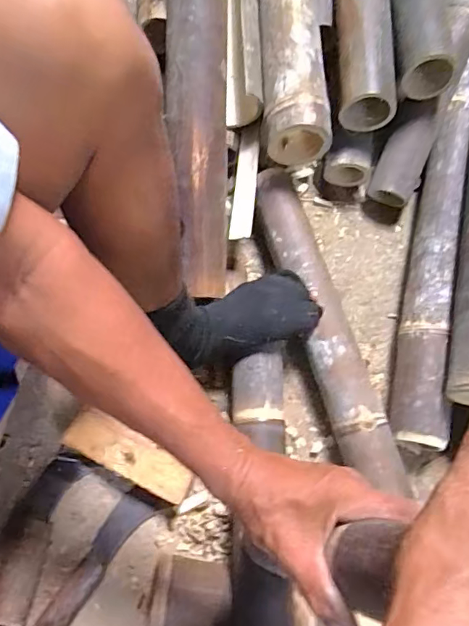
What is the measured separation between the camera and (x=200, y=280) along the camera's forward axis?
0.635 metres

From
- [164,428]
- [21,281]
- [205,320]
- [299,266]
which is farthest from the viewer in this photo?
[299,266]

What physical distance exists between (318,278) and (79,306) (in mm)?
397

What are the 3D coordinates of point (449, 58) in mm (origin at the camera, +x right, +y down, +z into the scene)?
(279, -334, 654)

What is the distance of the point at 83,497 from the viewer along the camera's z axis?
62.0 centimetres

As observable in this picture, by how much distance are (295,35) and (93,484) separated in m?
0.641

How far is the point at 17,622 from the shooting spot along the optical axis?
53.0cm

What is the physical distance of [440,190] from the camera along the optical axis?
0.712 metres

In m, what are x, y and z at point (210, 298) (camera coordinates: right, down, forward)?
(-0.033, -0.018, 0.635)

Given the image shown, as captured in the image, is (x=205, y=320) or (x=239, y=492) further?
(x=205, y=320)

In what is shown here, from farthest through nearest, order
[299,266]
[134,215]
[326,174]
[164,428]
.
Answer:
1. [326,174]
2. [299,266]
3. [134,215]
4. [164,428]

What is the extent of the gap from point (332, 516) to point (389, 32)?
654mm

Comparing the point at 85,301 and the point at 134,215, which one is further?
the point at 134,215

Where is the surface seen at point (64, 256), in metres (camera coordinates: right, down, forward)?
(-0.110, -0.036, 0.308)

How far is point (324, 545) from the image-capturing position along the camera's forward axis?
32.8 cm

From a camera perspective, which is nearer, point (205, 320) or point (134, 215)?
point (134, 215)

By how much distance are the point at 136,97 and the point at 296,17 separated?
17.24 inches

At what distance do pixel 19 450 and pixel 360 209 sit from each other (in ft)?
1.979

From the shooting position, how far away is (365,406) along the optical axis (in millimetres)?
608

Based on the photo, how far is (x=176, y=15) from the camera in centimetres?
63.8

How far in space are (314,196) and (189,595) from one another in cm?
57.7

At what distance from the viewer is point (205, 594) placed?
1.818ft

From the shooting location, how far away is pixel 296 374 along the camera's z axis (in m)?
0.691
